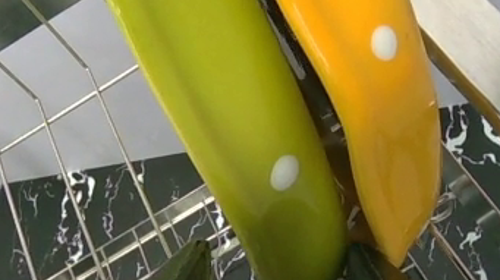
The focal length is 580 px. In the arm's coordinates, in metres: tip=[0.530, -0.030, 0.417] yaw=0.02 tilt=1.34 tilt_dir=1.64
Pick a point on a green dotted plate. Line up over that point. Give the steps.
Green dotted plate: pixel (207, 41)
Where the gripper would land: (277, 253)
Gap right in the image ≈ 0.003 m
Gap up in the image ≈ 0.020 m
Image right, in the arm's axes = (cos(yaw), sin(yaw)) = (cos(0.02), sin(0.02)) = (1.000, 0.020)
Image up, in the arm's axes = (-sin(yaw), cos(yaw)) = (-0.020, 1.000)
Move = gap right × image right + gap up × image up = 0.003 × (1.000, 0.020) + 0.020 × (-0.020, 1.000) = (0.003, 0.020) m
New position = tip + move = (0.530, -0.030) + (0.003, 0.020) = (0.533, -0.010) m
Length of the move = √(0.003² + 0.020²) = 0.02022 m
Lined up already (within 0.02 m)? 0.02022 ≥ 0.02, so no
